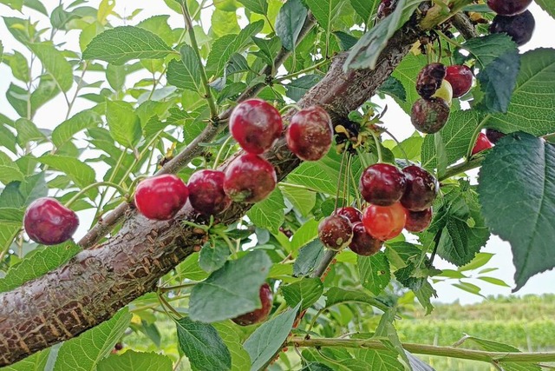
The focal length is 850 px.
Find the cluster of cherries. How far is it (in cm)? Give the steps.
Pixel: (382, 209)
Opposite edges: (324, 245), (434, 177)
Apparent size = √((434 − 324)² + (245 − 177)²) = 129 px
Actual size ≈ 5.9 cm
Depth = focal length × actual size ÷ apparent size = 850 × 5.9 ÷ 129 = 38.9 cm
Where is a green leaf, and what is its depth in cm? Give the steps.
Pixel: (126, 45)
Opposite edges: (85, 49), (171, 48)
Apparent size = √((171 − 85)² + (49 − 48)²) = 86 px
Actual size ≈ 4.9 cm
Depth = focal length × actual size ÷ apparent size = 850 × 4.9 ÷ 86 = 48.4 cm
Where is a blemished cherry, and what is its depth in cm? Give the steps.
Pixel: (255, 125)
Opposite edges: (244, 102), (267, 149)
Apparent size = √((267 − 244)² + (149 − 102)²) = 52 px
Actual size ≈ 2.2 cm
Depth = focal length × actual size ÷ apparent size = 850 × 2.2 ÷ 52 = 36.0 cm
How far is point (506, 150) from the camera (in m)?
0.342
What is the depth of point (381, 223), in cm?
38.9
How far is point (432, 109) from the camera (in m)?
0.372
